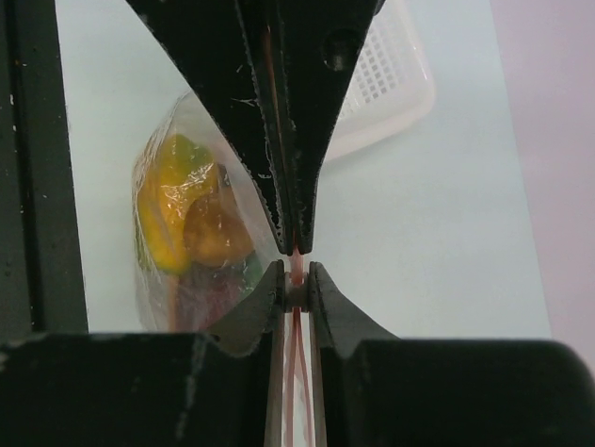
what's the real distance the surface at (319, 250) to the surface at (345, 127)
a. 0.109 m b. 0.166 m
b
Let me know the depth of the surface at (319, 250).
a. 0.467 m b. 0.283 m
a
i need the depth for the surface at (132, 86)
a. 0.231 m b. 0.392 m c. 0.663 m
b
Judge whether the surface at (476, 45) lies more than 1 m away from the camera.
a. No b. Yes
a
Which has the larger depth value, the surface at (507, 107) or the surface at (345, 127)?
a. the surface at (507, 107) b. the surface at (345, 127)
a
